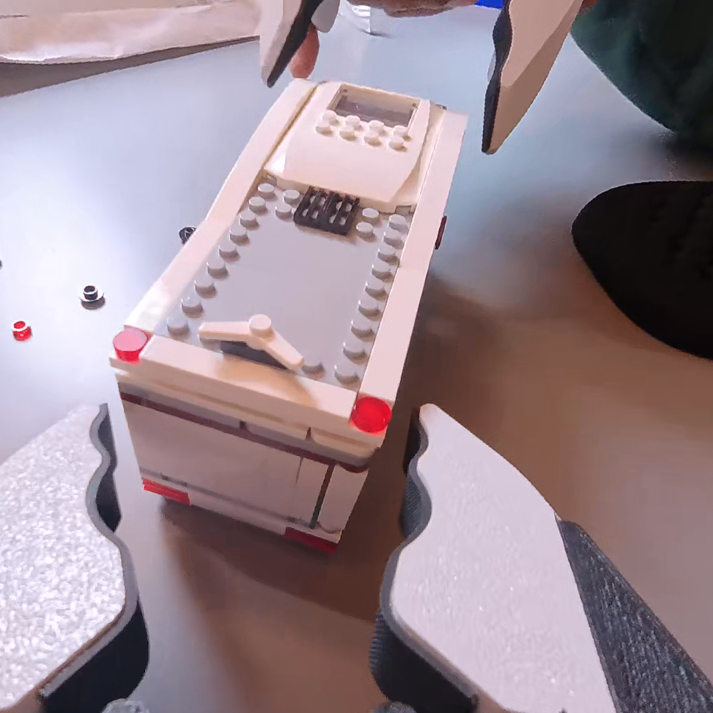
Hey, which is nearer the camera, pixel (317, 151) or pixel (198, 397)?
pixel (198, 397)
dist pixel (317, 151) to pixel (198, 397), in cm?
9.7
which is deeper pixel (670, 149) or pixel (442, 363)
pixel (670, 149)
